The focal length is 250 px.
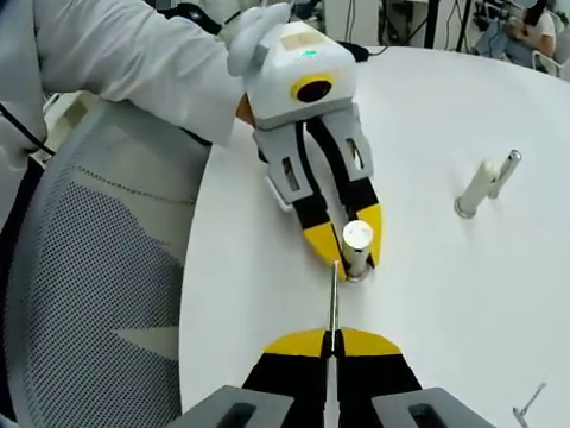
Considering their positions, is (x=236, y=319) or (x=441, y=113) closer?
(x=236, y=319)

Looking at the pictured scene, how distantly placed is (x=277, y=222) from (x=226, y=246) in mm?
55

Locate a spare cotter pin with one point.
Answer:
(524, 425)

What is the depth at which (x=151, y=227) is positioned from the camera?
0.875 ft

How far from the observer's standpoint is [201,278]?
22.6 cm

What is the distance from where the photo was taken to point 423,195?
0.221 m

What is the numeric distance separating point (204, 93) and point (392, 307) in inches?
9.76

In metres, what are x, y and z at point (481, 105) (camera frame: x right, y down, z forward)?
(0.299, -0.177, 0.278)

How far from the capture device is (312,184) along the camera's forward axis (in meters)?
0.186

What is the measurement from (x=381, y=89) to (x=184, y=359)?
417 mm

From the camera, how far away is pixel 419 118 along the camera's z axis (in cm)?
28.0

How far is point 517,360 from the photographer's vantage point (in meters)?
0.116

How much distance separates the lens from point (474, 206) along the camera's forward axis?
0.600ft

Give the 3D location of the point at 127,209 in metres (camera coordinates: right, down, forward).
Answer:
(-0.178, -0.006, 0.243)

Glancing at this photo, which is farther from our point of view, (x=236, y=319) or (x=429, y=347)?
(x=236, y=319)

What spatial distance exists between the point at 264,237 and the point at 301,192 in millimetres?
73

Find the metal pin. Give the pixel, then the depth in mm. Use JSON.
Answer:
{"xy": [356, 244], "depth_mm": 146}

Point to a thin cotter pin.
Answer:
(333, 302)

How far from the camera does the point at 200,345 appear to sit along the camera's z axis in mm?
192

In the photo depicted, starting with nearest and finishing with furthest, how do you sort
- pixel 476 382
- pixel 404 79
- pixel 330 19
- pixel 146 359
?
pixel 476 382
pixel 146 359
pixel 404 79
pixel 330 19
